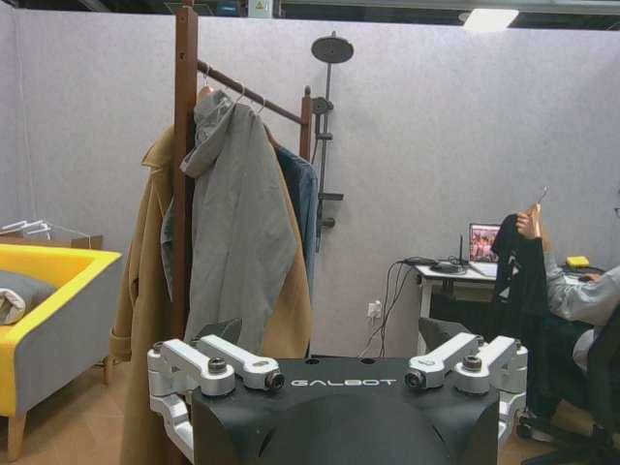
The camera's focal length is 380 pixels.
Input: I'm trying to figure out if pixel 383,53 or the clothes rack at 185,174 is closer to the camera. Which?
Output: the clothes rack at 185,174
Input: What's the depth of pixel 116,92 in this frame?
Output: around 251 centimeters
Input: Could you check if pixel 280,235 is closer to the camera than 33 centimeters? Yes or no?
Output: no
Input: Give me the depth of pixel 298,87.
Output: around 241 centimeters
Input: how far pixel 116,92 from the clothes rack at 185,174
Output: around 206 centimeters
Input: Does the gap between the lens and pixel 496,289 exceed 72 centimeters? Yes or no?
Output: yes
